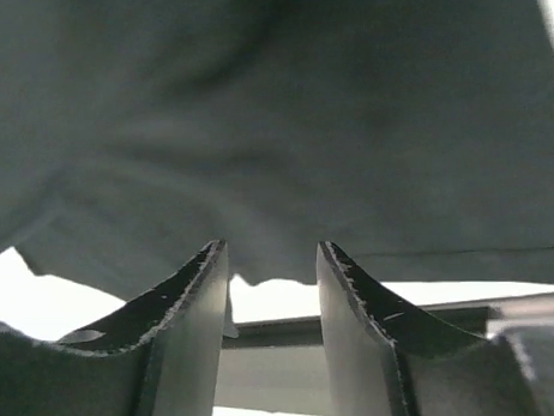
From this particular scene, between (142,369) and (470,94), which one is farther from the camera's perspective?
(470,94)

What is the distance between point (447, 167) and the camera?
0.652 feet

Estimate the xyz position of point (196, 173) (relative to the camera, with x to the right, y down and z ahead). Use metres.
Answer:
(-0.045, -0.020, 0.260)

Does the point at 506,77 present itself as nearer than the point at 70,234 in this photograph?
Yes

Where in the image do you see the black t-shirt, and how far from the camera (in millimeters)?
(281, 89), 199 millimeters

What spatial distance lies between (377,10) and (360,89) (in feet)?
0.11

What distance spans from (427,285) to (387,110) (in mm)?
125

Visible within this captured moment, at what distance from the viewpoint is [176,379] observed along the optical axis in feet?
0.28

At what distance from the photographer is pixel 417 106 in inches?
7.15

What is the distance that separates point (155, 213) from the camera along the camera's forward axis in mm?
311

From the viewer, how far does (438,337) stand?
7.5 cm

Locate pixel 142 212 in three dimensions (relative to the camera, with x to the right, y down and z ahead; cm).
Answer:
(-9.2, 0.3, 31.6)

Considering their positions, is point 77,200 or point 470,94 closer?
point 470,94

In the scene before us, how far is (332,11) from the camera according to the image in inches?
6.50

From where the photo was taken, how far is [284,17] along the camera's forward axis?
0.570 ft

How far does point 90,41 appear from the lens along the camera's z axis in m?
0.22

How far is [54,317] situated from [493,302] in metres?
0.47

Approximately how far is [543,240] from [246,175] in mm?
146
